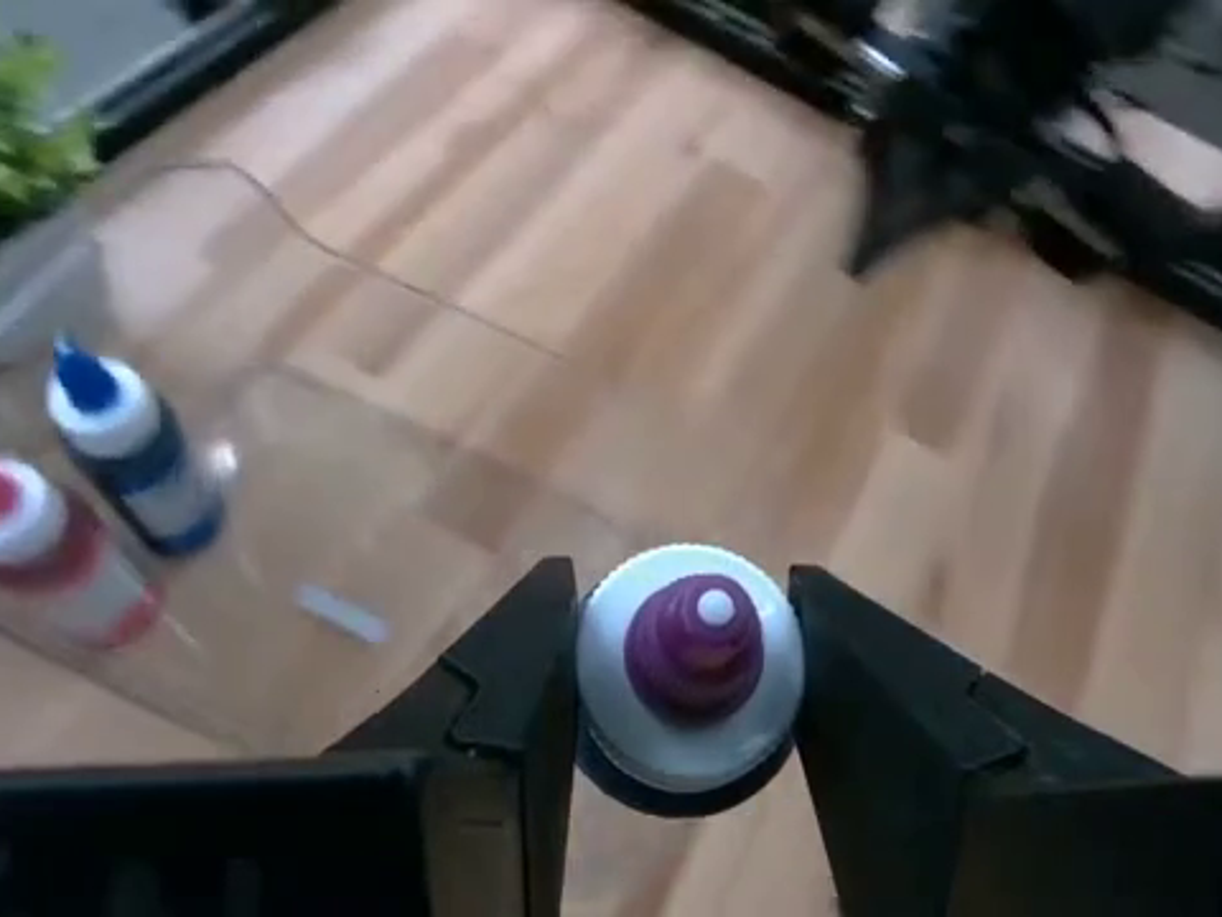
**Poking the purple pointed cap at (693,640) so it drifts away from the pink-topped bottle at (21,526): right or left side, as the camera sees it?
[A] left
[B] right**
[A]

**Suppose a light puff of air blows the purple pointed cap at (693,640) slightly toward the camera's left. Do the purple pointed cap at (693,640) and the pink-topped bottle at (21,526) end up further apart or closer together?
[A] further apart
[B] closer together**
[B]

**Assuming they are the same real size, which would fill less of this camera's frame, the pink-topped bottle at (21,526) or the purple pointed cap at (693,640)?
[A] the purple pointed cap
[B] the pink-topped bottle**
[B]

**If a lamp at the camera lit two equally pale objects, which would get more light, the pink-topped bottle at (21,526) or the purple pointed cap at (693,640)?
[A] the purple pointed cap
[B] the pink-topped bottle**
[A]

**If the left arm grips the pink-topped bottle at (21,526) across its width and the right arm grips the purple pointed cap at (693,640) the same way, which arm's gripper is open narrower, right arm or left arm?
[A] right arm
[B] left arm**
[A]

